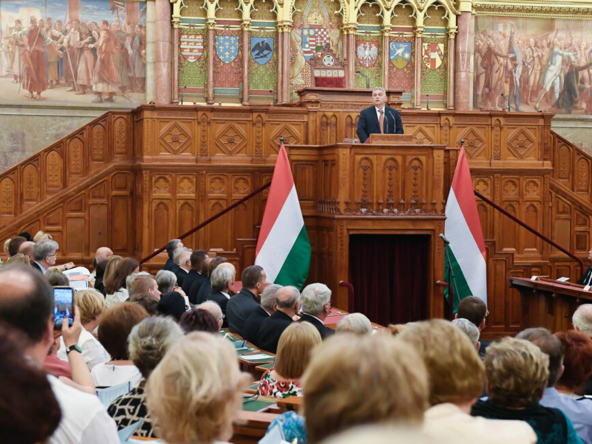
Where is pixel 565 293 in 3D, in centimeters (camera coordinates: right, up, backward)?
(343, -91, -1039)

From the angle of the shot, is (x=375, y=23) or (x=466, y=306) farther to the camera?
(x=375, y=23)

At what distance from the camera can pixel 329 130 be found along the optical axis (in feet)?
43.0

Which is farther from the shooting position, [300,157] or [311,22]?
[311,22]

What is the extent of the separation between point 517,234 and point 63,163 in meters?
7.47

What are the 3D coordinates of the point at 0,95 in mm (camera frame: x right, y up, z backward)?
(-5671, 2429, -15532)

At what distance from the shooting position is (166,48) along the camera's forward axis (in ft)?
52.6

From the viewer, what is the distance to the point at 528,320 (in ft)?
38.2

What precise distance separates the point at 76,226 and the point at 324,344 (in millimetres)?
11637

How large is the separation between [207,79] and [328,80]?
251 cm

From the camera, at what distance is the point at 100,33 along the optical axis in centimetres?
1596

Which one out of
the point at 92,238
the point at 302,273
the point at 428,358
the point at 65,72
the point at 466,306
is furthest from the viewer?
the point at 65,72

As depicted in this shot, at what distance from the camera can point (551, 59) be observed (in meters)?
17.7

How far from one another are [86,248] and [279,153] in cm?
371

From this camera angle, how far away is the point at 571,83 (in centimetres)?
1782

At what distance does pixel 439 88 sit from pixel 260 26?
398cm

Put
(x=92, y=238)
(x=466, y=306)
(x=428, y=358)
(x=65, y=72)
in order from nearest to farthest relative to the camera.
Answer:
(x=428, y=358), (x=466, y=306), (x=92, y=238), (x=65, y=72)

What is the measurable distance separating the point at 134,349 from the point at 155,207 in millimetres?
8956

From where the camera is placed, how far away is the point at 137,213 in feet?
41.8

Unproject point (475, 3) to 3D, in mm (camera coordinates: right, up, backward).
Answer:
(3789, 4614, -17209)

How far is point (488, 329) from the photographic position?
1277cm

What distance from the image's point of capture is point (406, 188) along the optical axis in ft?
36.5

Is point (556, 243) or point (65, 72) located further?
point (65, 72)
